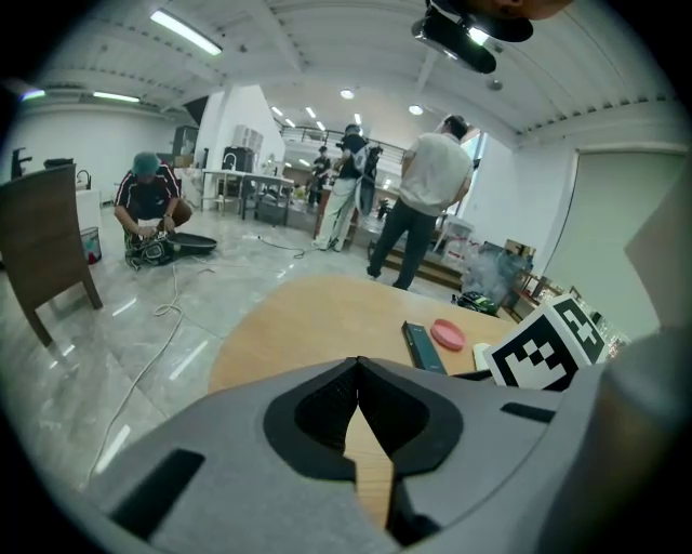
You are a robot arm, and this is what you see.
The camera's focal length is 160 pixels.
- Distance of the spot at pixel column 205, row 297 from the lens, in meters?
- The spot at pixel column 205, row 297 has a depth from the camera of 0.759 meters.
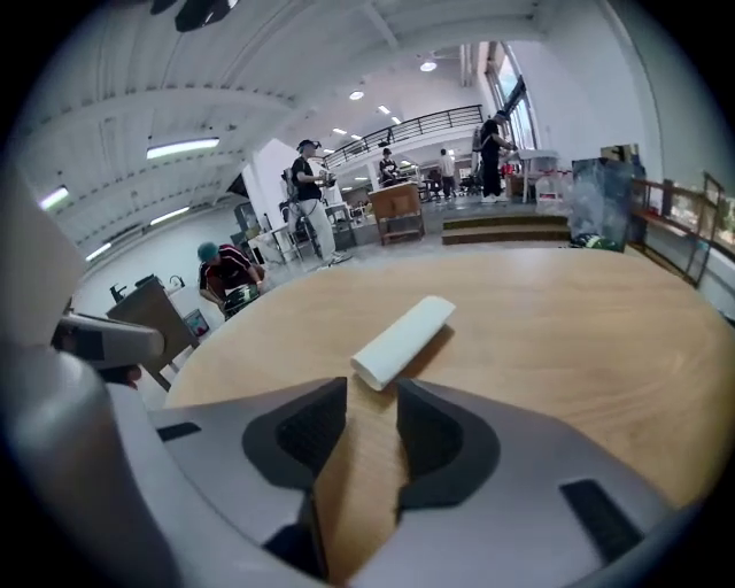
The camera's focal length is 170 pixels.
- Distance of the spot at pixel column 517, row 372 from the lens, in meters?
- The spot at pixel column 517, row 372 has a depth from the camera of 0.104 meters.
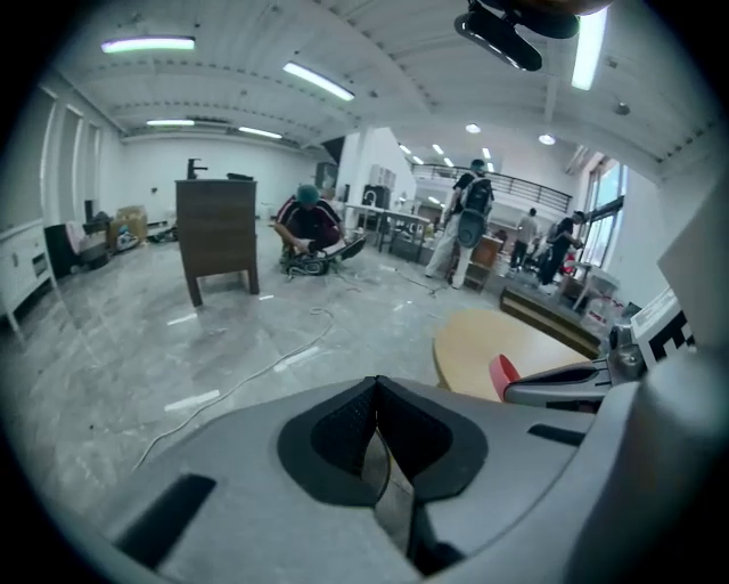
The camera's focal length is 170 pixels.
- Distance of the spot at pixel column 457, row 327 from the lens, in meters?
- The spot at pixel column 457, row 327 has a depth from the camera of 0.374 meters.
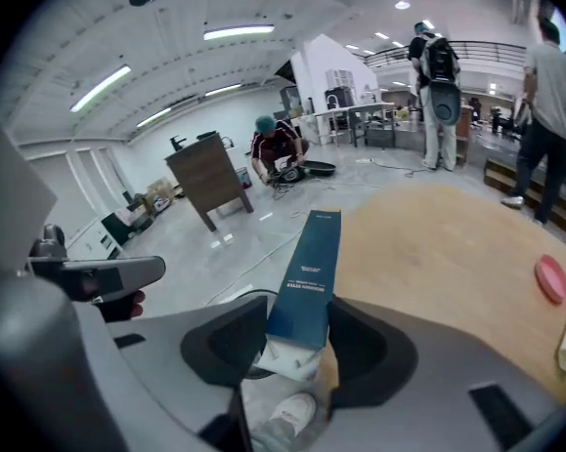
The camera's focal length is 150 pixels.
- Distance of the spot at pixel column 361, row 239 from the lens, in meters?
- The spot at pixel column 361, row 239 has a depth from the camera of 0.214 meters.
